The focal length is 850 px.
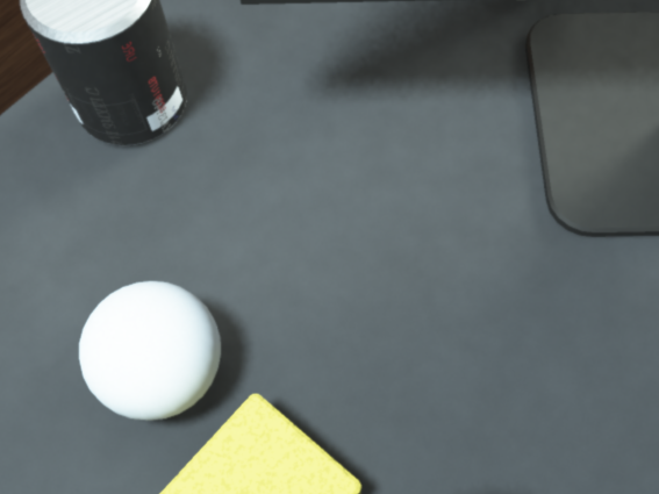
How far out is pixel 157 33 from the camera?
19.29 inches

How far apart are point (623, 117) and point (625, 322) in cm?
13.8

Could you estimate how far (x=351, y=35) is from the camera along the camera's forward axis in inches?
23.17

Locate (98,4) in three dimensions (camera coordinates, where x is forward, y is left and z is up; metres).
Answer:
(0.465, 0.127, 0.133)

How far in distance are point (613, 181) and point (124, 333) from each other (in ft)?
1.000

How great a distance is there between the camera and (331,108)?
562 mm

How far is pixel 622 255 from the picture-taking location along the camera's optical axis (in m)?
0.508

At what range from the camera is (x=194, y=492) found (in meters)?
0.423

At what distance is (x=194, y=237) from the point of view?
0.524 m

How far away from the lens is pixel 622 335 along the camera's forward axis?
1.594 feet

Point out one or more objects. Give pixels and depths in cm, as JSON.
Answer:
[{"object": "ball", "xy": [150, 350], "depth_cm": 41.8}, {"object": "can", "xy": [107, 45], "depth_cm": 46.5}]

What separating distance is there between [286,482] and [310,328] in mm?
101

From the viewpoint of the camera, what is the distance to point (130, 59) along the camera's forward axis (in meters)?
0.482

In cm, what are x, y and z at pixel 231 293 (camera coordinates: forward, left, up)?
(50.6, 5.8, -2.8)
